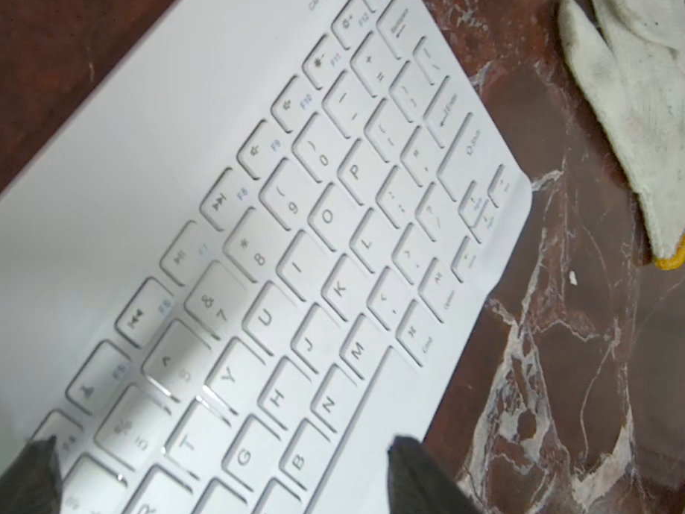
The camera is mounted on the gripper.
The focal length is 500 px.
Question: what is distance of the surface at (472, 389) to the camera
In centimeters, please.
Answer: 21.6 cm

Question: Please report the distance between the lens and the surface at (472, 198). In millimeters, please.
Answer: 201 mm

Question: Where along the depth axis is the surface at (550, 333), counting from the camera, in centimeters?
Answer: 25.4 cm

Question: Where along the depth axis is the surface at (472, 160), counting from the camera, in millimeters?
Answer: 200 mm

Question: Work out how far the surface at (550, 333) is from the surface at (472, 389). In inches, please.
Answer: 2.3 in

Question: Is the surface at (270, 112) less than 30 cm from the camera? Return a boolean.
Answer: true

